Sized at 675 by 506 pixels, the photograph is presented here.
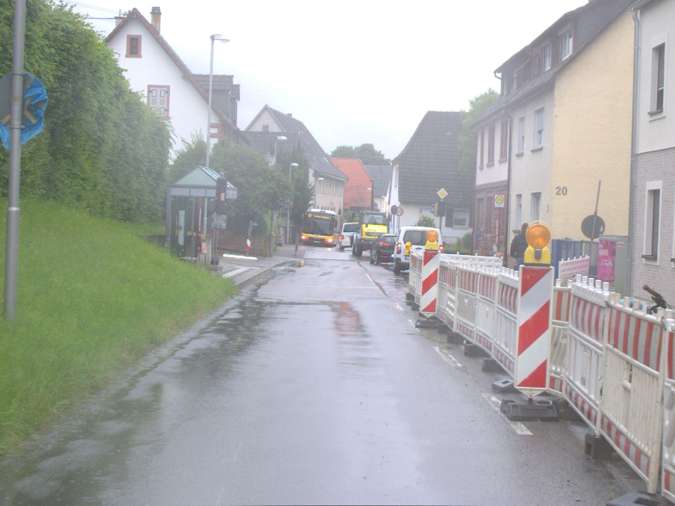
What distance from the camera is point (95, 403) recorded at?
1321cm

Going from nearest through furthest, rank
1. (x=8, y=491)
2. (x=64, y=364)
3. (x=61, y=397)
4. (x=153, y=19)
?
1. (x=8, y=491)
2. (x=61, y=397)
3. (x=64, y=364)
4. (x=153, y=19)

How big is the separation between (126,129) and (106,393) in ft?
80.3

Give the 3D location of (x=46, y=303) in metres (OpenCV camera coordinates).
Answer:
(-3.35, 0.58, 16.64)

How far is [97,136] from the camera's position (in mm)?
33872

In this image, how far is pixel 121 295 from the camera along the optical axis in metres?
21.0

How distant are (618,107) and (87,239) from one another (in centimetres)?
2492

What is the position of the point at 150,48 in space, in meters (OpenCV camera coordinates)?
(-9.24, -10.05, 71.60)

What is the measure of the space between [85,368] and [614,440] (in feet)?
18.1

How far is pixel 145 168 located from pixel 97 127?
1256 centimetres

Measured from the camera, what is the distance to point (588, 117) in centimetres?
4665

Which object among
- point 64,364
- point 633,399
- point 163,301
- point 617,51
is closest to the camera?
point 633,399

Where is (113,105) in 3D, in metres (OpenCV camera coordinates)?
(-5.35, -3.51, 34.59)

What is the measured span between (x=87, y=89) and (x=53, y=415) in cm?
2144

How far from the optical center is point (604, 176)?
46681 millimetres

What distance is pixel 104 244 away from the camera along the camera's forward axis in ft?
87.6

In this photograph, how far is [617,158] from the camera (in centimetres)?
4668

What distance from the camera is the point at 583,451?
11.9 metres

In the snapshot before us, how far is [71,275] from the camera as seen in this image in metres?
20.7

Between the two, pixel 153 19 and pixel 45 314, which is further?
pixel 153 19

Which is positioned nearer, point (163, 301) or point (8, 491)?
point (8, 491)

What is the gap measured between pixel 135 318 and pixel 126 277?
591cm
